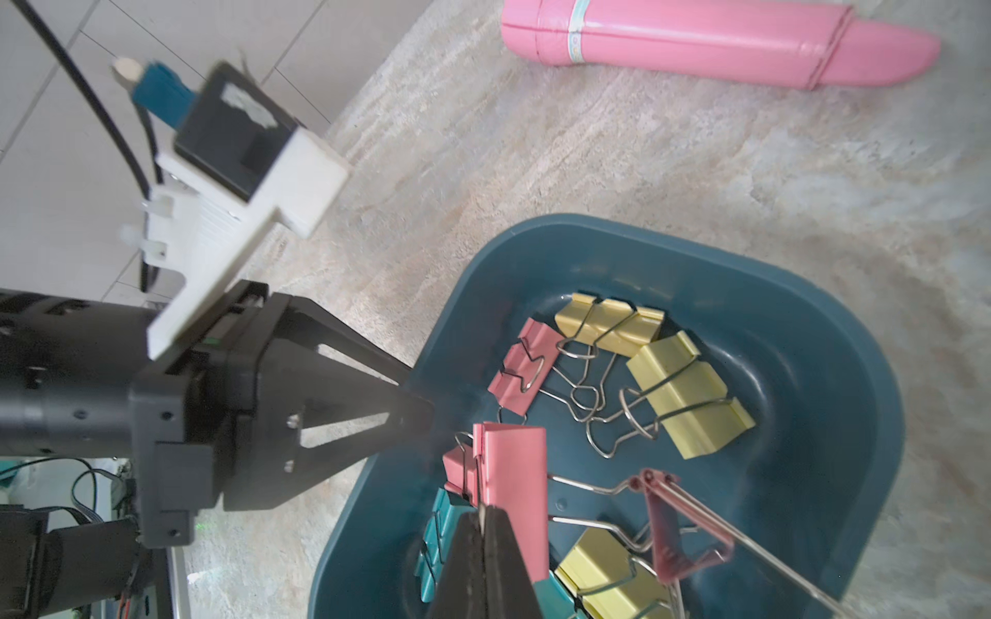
Which way would a fan aimed from the yellow clip at (600, 314) at the pink tube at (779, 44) push the air, left or right as seen by the camera?
Answer: Right
Suppose the pink clip at (531, 355) slid a tiny bit right within the picture. Would its on-screen distance from the pink tube grow?
Answer: No
